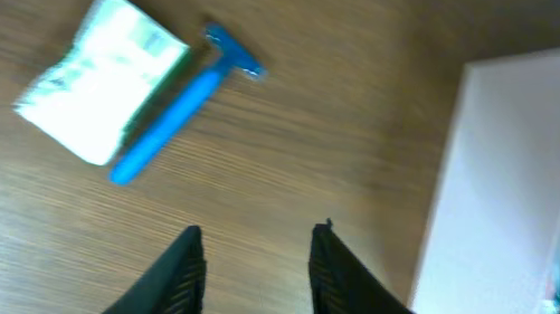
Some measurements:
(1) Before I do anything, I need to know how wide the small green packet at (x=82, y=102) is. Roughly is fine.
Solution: 5 centimetres
